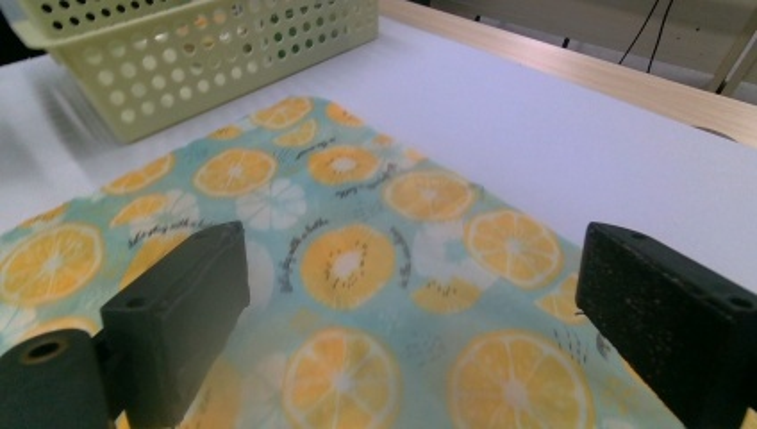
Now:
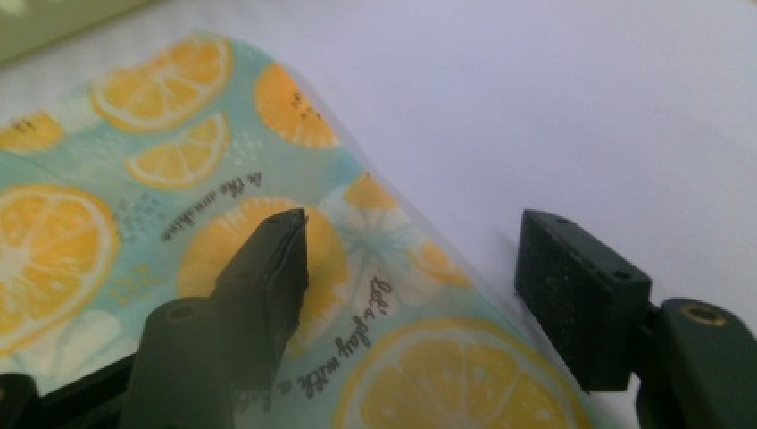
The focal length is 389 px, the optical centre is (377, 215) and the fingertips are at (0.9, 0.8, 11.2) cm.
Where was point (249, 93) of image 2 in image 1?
[323, 112]
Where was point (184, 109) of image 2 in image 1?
[294, 120]
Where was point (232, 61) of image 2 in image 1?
[313, 103]
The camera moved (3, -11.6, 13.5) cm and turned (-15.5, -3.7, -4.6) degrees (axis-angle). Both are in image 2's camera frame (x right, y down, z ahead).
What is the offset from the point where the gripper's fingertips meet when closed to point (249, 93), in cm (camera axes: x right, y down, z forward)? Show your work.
Same point in image 1: (323, 112)
Lens distortion: small
Without the rotation = (323, 112) rotated by (15.5, 3.7, 4.6) degrees = (358, -15)
Shift in x = 358 − 249 = 109 px
Pixels from centre = 358 − 377 = -19 px
Depth = (focal length × move right − pixels from centre × move ahead) / shift = (389 × 3 − (-19) × 13.5) / 109 = (1167 − (-256.5)) / 109 = 1423.5 / 109 = 13.1 cm
Right of the camera = (x − centre x) × depth / focal length = (249 − 377) × 13.1 / 389 = -4.3 cm
Down from the camera = (y − centre y) × depth / focal length = (93 − 215) × 13.1 / 389 = -4.1 cm
From the fingertips = (right, down, depth) − fingertips = (-4.3, -4.1, 13.1) − (0.9, 0.8, 11.2) = (-5.2, -4.9, 1.9) cm
Is that point where the fingertips would close? no
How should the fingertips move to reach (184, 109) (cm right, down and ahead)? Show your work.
Same point in image 1: (294, 120)
Lens distortion: small
Without the rotation = (294, 120) rotated by (15.5, 3.7, 4.6) degrees = (325, -7)
Shift in x = 325 − 184 = 141 px
Pixels from centre = 325 − 377 = -52 px
Depth = (focal length × move right − pixels from centre × move ahead) / shift = (389 × 3 − (-52) × 13.5) / 141 = (1167 − (-702)) / 141 = 1869 / 141 = 13.3 cm
Right of the camera = (x − centre x) × depth / focal length = (184 − 377) × 13.3 / 389 = -6.6 cm
Down from the camera = (y − centre y) × depth / focal length = (109 − 215) × 13.3 / 389 = -3.6 cm
From the fingertips = (right, down, depth) − fingertips = (-6.6, -3.6, 13.3) − (0.9, 0.8, 11.2) = (-7.5, -4.4, 2.1) cm
Is that point where the fingertips would close? no
